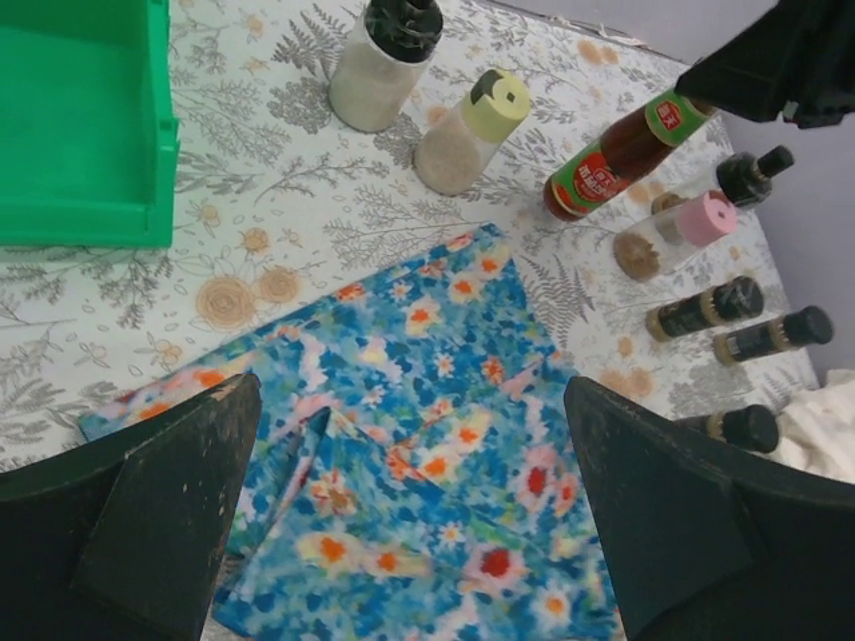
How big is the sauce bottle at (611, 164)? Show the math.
True size ~ 15.1 cm
Opposite edges: (553, 213), (689, 100)
Size in pixels = sqrt((689 - 553)**2 + (213 - 100)**2) = 177 px
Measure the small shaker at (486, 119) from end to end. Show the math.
True size ~ 11.7 cm
Opposite edges: (425, 183), (523, 82)
Size in pixels = sqrt((523 - 425)**2 + (183 - 82)**2) = 141 px
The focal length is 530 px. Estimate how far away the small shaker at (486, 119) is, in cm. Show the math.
Distance from the camera = focal length * true size / size in pixels = 530 * 11.7 / 141 = 44.0 cm
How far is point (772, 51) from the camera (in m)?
0.312
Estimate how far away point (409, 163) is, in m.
0.484
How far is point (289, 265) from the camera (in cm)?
40.1
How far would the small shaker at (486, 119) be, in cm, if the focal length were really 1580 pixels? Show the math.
Distance from the camera = focal length * true size / size in pixels = 1580 * 11.7 / 141 = 131.1 cm
